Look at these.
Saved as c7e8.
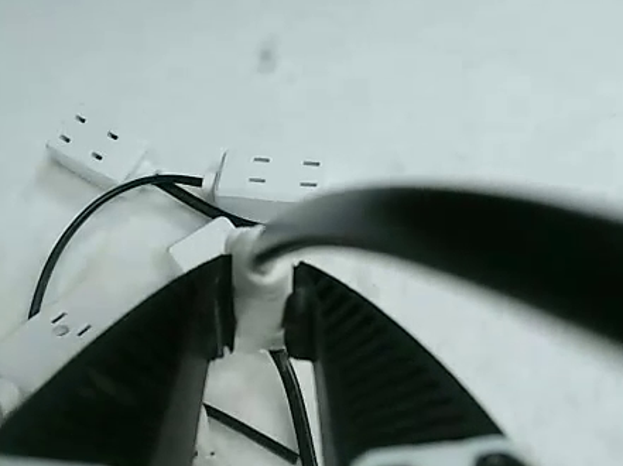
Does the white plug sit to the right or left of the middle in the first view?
Left

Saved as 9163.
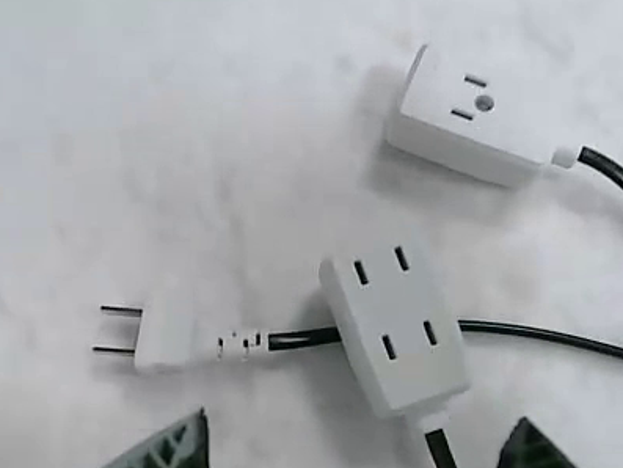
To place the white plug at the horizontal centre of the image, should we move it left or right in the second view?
Left

